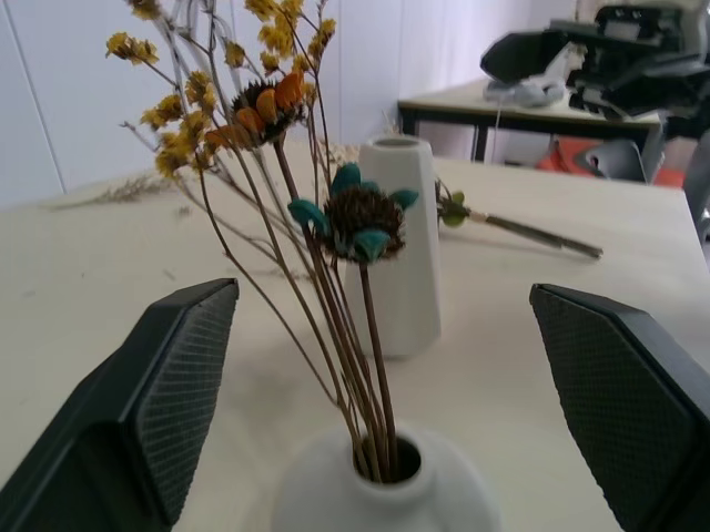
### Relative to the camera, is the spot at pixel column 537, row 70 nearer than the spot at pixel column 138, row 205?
Yes.

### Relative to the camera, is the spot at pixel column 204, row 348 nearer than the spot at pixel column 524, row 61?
Yes.

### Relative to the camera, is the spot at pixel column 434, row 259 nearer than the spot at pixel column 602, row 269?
Yes.

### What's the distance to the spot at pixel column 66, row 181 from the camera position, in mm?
595 millimeters.

